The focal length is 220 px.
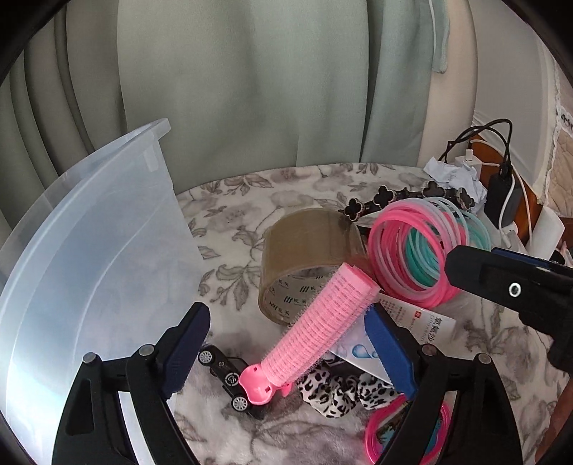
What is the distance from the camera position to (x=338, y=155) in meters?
0.326

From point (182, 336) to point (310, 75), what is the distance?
0.300 metres

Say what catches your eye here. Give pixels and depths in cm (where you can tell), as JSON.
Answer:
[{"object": "small black toy car", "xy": [226, 376], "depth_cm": 12.8}, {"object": "clear plastic bin", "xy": [90, 258]}, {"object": "brown tape roll", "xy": [304, 250], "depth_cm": 13.1}, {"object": "pink hair roller", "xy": [315, 329], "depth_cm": 10.4}, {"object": "leopard scrunchie", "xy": [337, 393], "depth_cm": 11.4}]

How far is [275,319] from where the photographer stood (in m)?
0.170

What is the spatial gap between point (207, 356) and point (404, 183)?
349 millimetres

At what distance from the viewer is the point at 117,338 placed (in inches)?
3.64

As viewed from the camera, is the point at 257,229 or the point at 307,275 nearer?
the point at 307,275

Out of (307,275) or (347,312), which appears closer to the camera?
(347,312)

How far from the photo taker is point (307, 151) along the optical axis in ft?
1.042

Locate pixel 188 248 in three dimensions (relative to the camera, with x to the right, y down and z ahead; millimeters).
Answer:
(-96, 2, 203)

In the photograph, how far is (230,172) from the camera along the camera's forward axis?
1.136 ft

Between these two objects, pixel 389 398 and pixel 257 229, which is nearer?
pixel 389 398

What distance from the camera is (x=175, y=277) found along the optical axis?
17.6 cm

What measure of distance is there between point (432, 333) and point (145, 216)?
7.47 inches

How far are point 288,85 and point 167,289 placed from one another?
28.8 centimetres

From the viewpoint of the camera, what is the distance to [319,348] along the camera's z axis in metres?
0.104

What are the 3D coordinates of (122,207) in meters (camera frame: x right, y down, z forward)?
(-0.095, -0.022, 0.101)

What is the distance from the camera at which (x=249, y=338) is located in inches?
6.90
